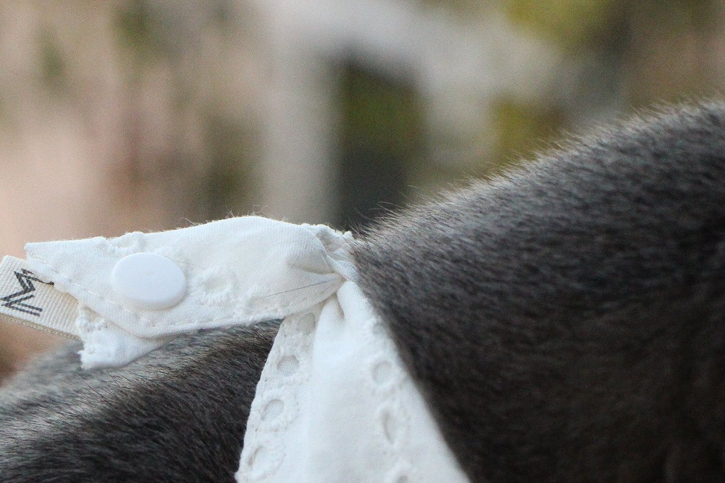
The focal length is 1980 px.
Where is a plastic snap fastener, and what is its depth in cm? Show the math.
Position in the image: (148, 281)
Edge pixels: (111, 273), (186, 289)
Size in the image = √((186 - 111)² + (289 - 273)²) = 77 px
Physical size ≈ 1.2 cm
Distance = focal length × physical size / size in the image = 1980 × 1.2 / 77 = 30.9 cm
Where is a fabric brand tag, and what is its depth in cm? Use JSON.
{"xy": [28, 298], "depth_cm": 31.0}
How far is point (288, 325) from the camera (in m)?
0.298
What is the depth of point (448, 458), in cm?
27.6
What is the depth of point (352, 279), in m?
0.298
